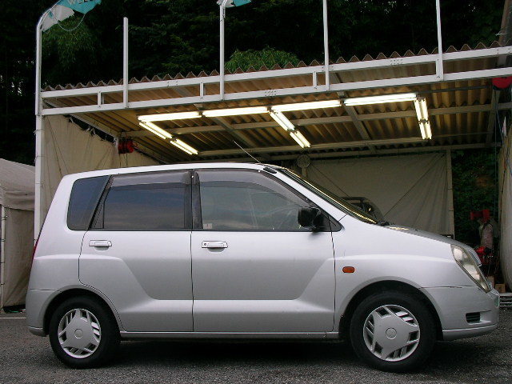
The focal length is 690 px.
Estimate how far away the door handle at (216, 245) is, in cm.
526.7
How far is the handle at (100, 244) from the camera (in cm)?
552.3
